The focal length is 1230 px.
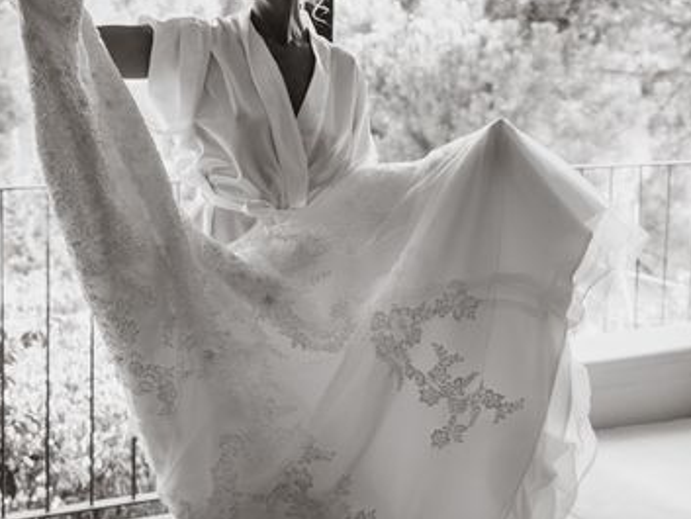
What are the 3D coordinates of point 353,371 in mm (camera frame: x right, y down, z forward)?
(13, 191, 2125)

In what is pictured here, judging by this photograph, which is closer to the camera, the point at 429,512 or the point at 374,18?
the point at 429,512

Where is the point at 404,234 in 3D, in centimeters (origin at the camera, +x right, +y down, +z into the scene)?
(10, -5, 222)

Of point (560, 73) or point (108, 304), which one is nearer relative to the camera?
point (108, 304)

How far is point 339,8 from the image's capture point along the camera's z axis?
3691 millimetres

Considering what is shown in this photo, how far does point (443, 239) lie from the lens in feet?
7.00

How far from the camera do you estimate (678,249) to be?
485 cm

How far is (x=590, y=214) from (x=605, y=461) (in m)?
1.09

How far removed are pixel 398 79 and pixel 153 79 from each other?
1745 millimetres

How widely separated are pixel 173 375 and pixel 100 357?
1724 mm

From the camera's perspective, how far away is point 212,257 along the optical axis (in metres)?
2.13

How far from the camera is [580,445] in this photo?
2.22 m

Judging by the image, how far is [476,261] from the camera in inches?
83.8

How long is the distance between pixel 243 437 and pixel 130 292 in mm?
309

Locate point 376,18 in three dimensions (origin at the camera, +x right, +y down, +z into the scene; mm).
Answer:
(97, -742, 3771)

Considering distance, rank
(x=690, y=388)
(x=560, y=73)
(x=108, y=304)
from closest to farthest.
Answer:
(x=108, y=304), (x=690, y=388), (x=560, y=73)

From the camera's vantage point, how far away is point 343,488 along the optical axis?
2.09 meters

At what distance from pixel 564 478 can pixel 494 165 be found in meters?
0.56

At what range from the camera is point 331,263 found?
2.22 metres

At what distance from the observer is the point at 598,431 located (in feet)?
10.7

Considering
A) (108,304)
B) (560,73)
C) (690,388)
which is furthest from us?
(560,73)

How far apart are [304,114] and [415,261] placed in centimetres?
37

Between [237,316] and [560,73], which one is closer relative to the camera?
[237,316]
